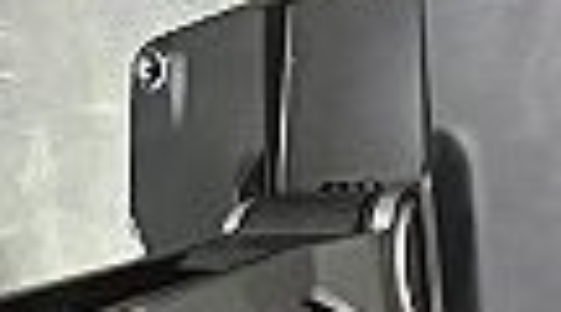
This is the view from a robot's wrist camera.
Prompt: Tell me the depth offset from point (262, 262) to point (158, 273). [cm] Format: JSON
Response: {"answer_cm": 5.0}

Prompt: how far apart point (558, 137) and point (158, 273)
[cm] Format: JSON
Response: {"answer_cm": 32.1}

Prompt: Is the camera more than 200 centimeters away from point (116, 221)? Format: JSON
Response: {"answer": false}

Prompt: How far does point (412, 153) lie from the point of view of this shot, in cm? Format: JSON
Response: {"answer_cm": 45.1}

